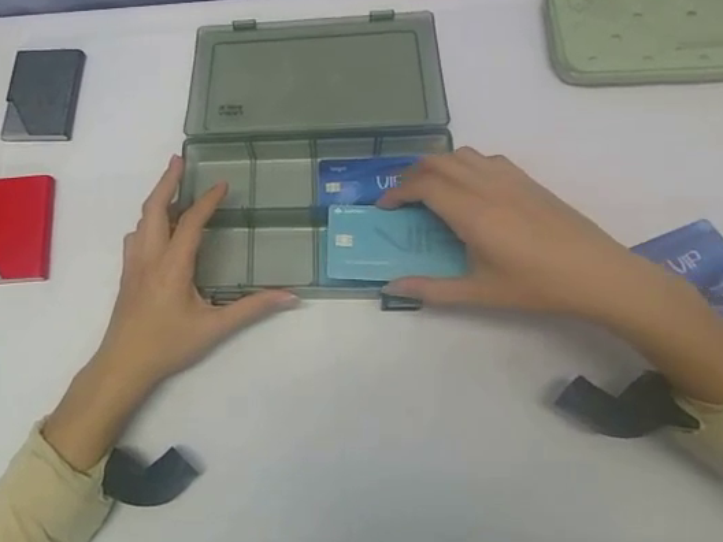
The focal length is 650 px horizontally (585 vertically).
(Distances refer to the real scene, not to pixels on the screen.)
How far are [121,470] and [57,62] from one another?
1.262 ft

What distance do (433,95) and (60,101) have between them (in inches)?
12.28

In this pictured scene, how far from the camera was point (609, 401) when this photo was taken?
1.388 feet

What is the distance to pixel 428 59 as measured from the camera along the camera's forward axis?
517 millimetres

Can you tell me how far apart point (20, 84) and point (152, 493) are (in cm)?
39.2

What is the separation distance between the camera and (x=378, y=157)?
50.2cm

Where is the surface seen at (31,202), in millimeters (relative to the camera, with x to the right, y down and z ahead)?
(-265, -60, 484)

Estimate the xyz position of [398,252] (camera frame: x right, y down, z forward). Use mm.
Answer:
(22, -13, 422)

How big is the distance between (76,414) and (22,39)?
1.254 feet

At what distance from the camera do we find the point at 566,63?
1.692 ft

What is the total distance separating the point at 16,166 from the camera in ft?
1.655

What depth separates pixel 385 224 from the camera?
16.52 inches

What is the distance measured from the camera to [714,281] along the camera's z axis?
0.483 metres

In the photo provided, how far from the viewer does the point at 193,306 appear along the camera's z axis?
0.417 meters

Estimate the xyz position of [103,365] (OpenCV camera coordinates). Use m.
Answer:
(-0.166, 0.069, 0.406)

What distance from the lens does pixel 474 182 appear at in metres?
0.377
